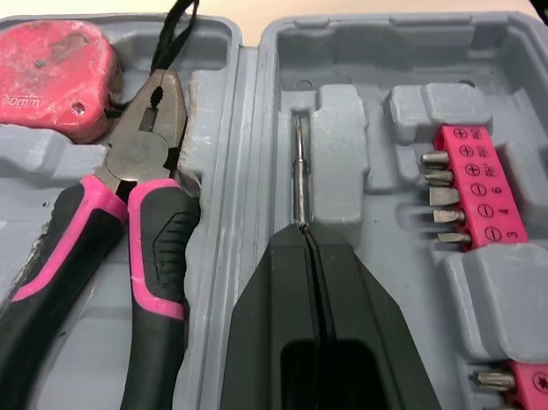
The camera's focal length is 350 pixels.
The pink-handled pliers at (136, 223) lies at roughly 10.4cm from the camera.
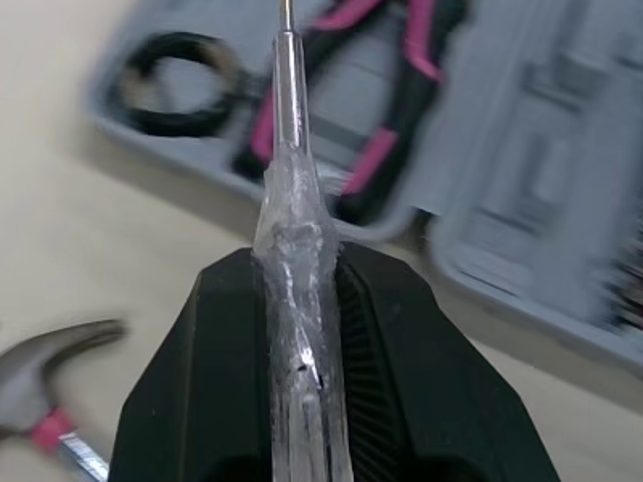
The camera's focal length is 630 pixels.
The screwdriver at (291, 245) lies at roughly 9.3cm from the camera.
